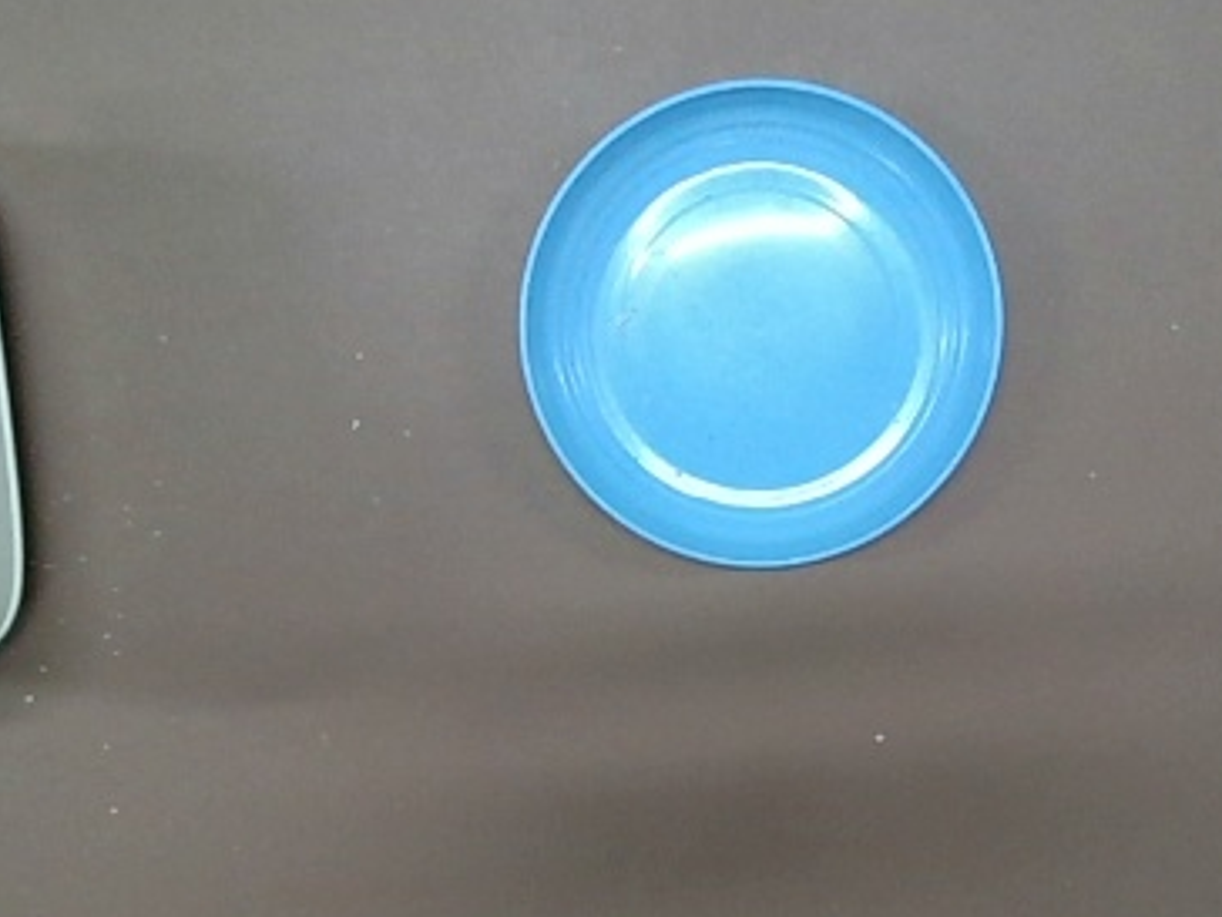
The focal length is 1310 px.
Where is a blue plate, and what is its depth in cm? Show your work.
Pixel: (760, 324)
Endpoints: (762, 82), (762, 565)
Apparent size = 565 − 82 = 483 px
Physical size ≈ 19.9 cm
Distance from the camera = focal length × physical size / apparent size = 1310 × 19.9 / 483 = 54.0 cm
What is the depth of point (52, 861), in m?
0.60
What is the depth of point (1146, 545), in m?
0.57
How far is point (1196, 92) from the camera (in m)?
0.54
